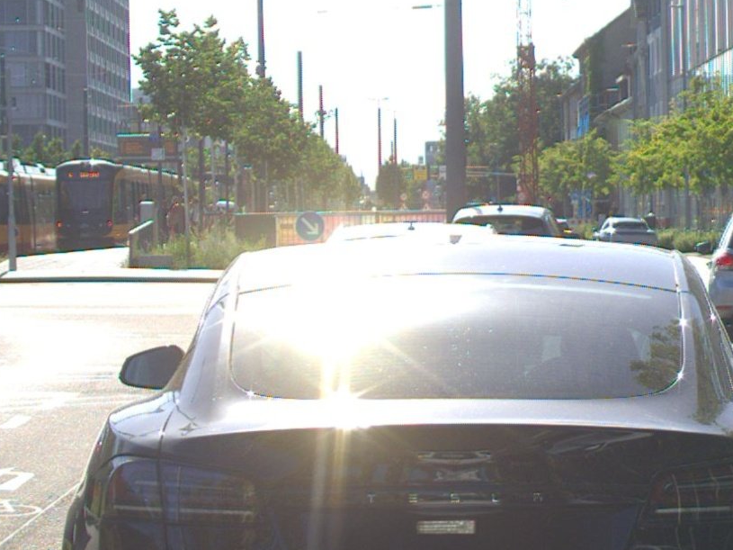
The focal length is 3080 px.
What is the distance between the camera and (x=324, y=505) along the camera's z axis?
6849 mm

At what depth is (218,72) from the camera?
240 feet

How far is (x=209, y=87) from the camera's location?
73.9 meters

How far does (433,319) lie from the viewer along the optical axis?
6821 millimetres

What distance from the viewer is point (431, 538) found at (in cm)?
678

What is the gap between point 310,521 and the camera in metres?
6.66

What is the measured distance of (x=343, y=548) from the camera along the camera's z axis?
6.76 metres

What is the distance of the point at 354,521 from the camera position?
6.68 metres

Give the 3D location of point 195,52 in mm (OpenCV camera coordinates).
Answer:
(-4039, -5217, 73133)

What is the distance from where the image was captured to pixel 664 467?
6.80 m
